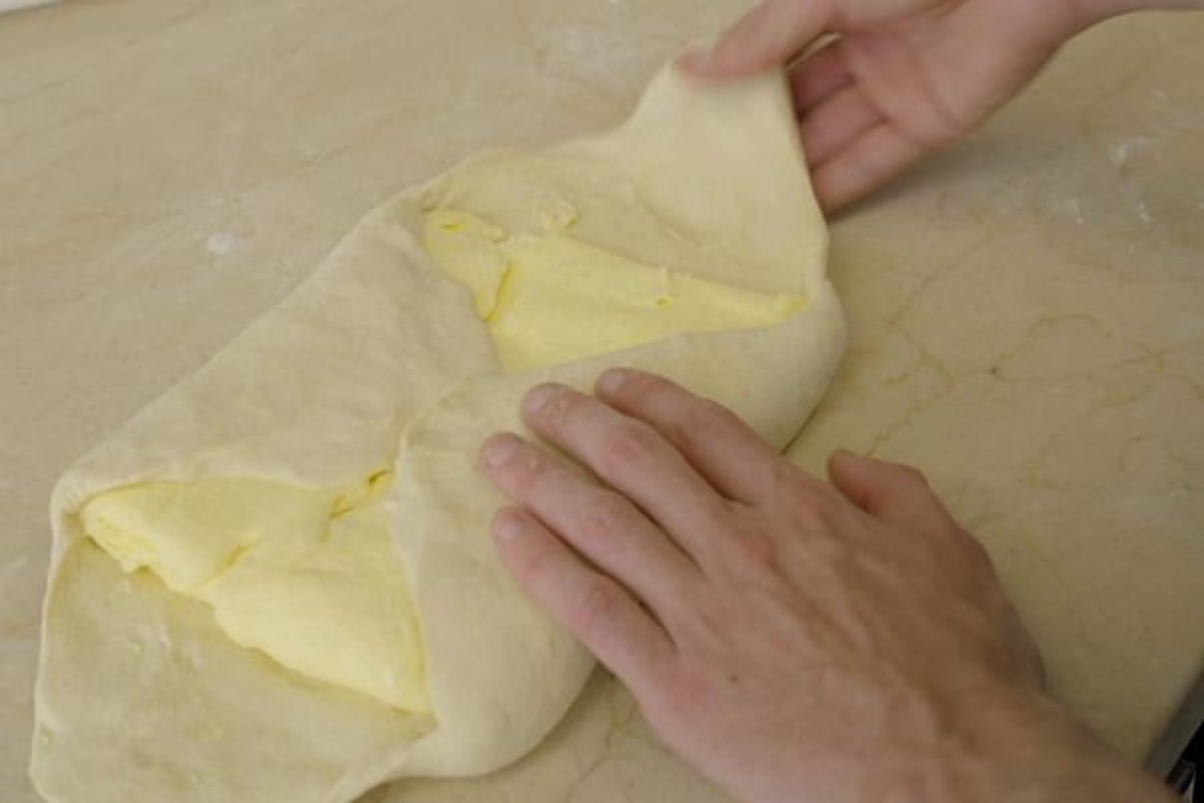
The estimated width of the yellow butter located at x=340, y=532 is 176 mm.
From the viewpoint of this photo, the yellow butter located at x=340, y=532 is 665 mm away.
